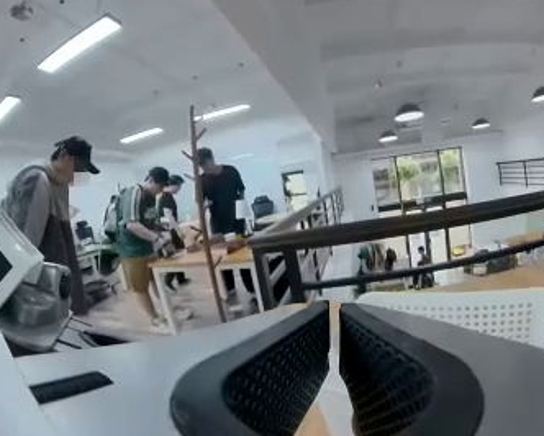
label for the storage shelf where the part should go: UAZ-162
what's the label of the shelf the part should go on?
the part should go on the shelf labelled UAZ-162.
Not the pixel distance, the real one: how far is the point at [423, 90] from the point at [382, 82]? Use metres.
About 1.35 m
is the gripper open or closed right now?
it's almost closed, with just a thin gap between the fingers.
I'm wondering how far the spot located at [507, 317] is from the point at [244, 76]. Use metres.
About 5.14 m
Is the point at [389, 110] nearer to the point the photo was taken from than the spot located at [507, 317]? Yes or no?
No
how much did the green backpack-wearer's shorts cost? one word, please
unknown
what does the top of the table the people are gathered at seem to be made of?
it looks like it's made of wood.
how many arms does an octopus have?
an octopus has eight arms.
